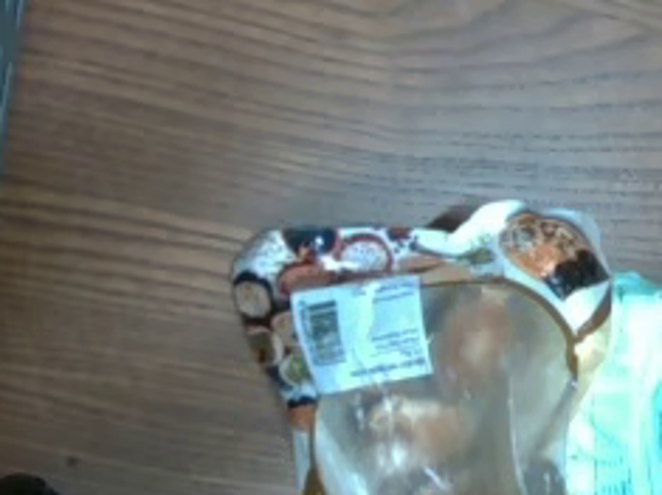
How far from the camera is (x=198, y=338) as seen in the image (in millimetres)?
376

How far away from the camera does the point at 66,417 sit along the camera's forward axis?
37.2cm

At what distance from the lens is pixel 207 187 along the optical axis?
1.238 feet

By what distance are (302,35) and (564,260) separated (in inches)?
5.59

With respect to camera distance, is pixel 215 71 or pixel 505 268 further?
pixel 215 71

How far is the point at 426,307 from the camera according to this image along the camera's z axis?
33.7 centimetres

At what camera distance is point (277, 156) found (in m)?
0.379

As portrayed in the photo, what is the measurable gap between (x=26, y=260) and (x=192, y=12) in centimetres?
11.5

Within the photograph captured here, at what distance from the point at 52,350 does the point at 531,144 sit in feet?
0.676

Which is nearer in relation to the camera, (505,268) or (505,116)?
(505,268)

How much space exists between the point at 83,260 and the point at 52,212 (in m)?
0.021

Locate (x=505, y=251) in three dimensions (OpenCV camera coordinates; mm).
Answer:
(66, 2, 339)

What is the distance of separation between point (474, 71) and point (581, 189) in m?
0.069

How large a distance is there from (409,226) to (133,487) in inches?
5.76

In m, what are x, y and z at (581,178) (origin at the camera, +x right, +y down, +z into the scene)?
(0.109, -0.030, 0.387)

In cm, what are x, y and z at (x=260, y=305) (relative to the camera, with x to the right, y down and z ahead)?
(-2.5, 2.2, 36.4)

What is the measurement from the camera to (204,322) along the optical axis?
1.233 ft

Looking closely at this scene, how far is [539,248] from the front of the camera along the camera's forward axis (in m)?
0.340

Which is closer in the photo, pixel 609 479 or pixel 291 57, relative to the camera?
pixel 609 479

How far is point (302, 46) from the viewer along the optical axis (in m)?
0.382

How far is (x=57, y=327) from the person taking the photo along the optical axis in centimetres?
37.3
